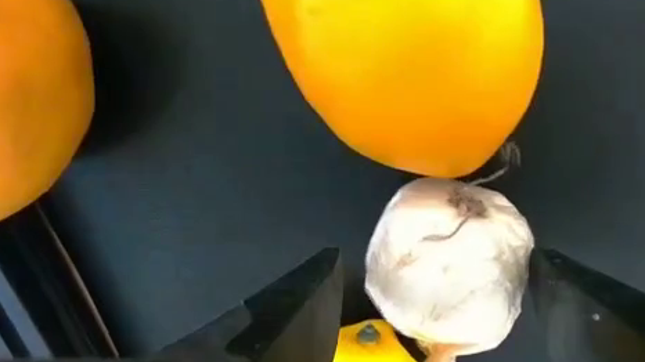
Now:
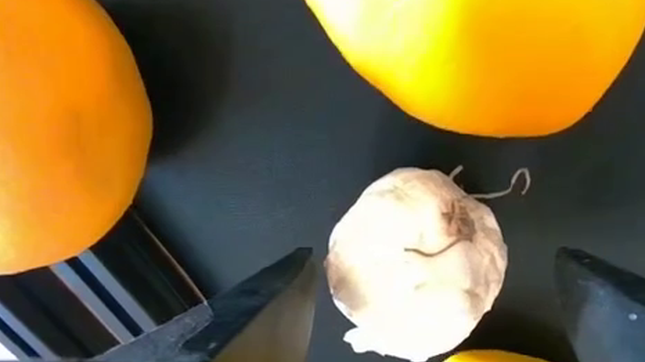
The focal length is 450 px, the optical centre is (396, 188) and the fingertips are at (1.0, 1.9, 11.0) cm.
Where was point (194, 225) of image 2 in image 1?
[105, 226]
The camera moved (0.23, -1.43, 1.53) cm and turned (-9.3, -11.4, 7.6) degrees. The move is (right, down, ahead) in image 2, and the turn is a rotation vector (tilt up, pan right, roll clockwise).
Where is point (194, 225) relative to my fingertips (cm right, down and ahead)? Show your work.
Match in image 1: (105, 226)
Lens distortion: small
Corrected for the turn = (105, 226) rotated by (9.3, 11.4, -7.6) degrees = (222, 181)
Shift in y = 181 - 225 = -44 px
Pixels from centre = 181 - 188 = -7 px
Depth = (focal length * move down - pixels from centre * move ahead) / shift = (450 * (-1.43) - (-7) * 1.53) / (-44) = (-643.5 - (-10.71)) / (-44) = -632.79 / (-44) = 14.4 cm
Right of the camera = (x - centre x) * depth / focal length = (194 - 396) * 14.4 / 450 = -6.5 cm
Down from the camera = (y - centre y) * depth / focal length = (225 - 188) * 14.4 / 450 = 1.2 cm
Offset = (right, down, depth) - fingertips = (-6.5, 1.2, 14.4) - (1.0, 1.9, 11.0) = (-7.5, -0.7, 3.4) cm
If I closed now, would that point be between the fingertips? no
